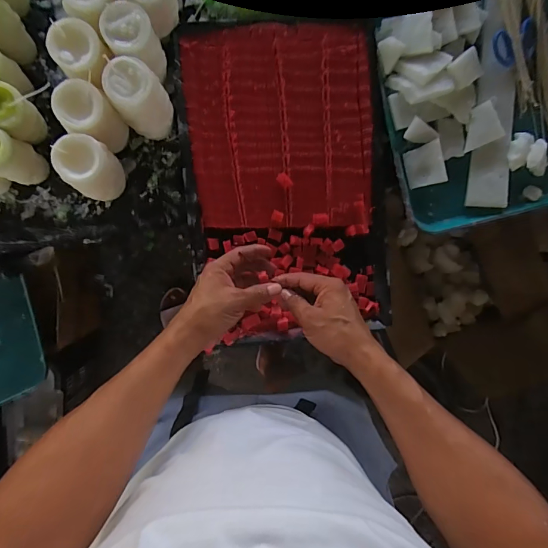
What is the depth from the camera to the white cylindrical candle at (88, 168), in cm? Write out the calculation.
Opposite edges: (54, 143), (123, 191)
Physical span parallel to the image plane ~ 11.3 cm
Apparent span = sqrt((123 - 54)**2 + (191 - 143)**2) = 84 px
Focal length ~ 380 px
Depth = focal length * physical span / apparent span = 380 * 11.3 / 84 = 51.1 cm
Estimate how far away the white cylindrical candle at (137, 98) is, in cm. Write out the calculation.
Opposite edges: (110, 59), (168, 136)
Physical span parallel to the image plane ~ 12.9 cm
Apparent span = sqrt((168 - 110)**2 + (136 - 59)**2) = 96 px
Depth = focal length * physical span / apparent span = 380 * 12.9 / 96 = 51.1 cm
